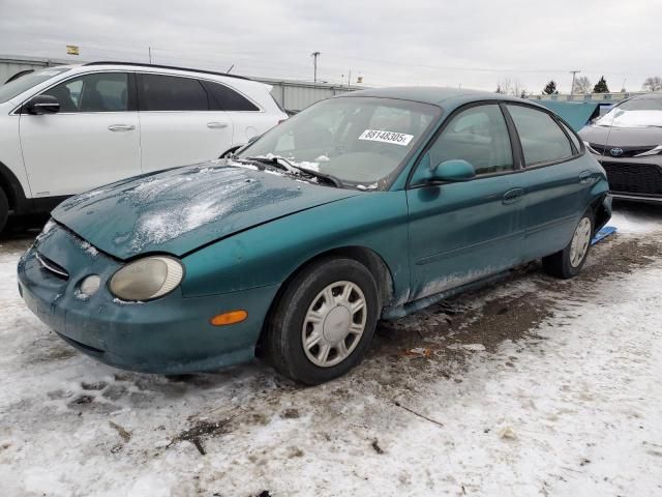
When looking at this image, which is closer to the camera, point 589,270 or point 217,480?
point 217,480

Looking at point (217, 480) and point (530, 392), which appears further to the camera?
point (530, 392)

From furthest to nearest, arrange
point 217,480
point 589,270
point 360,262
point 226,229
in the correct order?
point 589,270 > point 360,262 > point 226,229 > point 217,480

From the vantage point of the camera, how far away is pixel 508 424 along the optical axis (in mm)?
2410

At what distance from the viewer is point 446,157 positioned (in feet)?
10.4

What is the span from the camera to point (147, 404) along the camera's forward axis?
243 centimetres

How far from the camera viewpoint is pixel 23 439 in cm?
215

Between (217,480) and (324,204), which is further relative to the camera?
(324,204)

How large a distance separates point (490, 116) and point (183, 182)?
6.88ft

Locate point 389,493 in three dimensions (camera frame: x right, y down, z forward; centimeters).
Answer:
(22, 90, 195)

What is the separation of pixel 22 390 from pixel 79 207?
3.18 ft

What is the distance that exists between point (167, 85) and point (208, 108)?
0.50 metres

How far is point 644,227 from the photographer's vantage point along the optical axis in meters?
6.72

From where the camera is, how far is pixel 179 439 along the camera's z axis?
2.20 meters

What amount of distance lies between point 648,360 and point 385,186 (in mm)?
1850

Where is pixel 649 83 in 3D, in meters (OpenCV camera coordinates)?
(40.45, -20.98, 67.44)

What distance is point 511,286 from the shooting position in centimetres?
433

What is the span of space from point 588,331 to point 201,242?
2601 millimetres

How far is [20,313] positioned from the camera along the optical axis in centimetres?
332

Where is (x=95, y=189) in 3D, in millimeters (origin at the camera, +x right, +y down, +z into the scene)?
(-1412, -351, 3182)

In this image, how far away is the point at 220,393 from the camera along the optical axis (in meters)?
2.55

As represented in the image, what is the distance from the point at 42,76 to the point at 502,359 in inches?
190

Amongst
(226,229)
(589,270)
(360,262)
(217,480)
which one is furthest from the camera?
(589,270)
